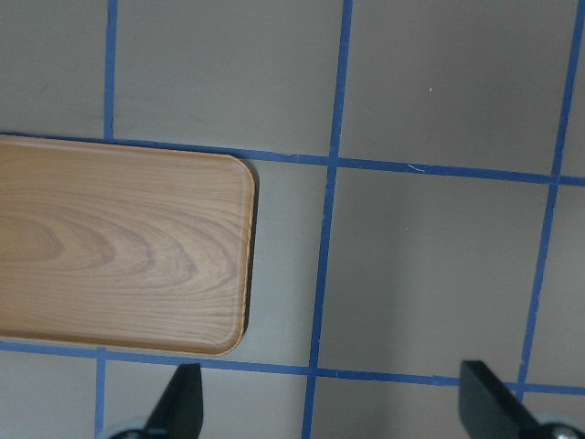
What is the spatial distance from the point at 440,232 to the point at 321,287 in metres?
0.15

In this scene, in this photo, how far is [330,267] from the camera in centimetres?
47.8

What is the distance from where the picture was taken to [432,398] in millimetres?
497

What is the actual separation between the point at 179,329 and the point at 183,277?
61 mm

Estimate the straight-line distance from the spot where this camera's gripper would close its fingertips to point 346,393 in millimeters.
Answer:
370

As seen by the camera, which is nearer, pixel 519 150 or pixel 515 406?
pixel 515 406

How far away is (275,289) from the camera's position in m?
0.48

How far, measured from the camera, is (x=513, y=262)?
0.48 meters

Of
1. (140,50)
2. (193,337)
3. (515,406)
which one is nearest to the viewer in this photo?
(515,406)

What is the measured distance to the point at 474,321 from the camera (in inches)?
19.12

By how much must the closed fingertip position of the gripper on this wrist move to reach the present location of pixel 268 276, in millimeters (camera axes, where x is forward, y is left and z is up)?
(319, 43, -5)

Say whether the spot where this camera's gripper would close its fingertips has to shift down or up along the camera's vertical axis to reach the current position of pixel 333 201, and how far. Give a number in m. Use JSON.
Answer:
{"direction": "up", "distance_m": 0.079}

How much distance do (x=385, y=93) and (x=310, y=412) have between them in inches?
14.68

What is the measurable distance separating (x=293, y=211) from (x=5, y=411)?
0.42m

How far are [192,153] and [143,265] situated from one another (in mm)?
138

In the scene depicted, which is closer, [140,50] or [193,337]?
[140,50]

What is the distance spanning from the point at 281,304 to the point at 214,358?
10.1cm

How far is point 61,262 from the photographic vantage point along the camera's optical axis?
1.562ft

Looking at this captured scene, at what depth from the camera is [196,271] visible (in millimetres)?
477

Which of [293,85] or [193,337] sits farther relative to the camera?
[193,337]

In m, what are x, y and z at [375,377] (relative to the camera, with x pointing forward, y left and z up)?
(0.494, -0.094, -0.182)

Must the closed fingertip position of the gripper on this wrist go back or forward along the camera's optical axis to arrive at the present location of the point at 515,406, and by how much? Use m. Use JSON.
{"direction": "back", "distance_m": 0.045}

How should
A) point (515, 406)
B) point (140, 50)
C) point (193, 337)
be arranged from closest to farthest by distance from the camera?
point (515, 406) → point (140, 50) → point (193, 337)

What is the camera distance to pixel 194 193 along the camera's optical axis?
46.6 centimetres

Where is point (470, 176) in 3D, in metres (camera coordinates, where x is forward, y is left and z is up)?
(0.465, -0.192, 0.049)

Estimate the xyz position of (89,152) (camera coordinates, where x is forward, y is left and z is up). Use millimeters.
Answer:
(461, 224, 75)

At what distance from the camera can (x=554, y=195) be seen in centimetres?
46.8
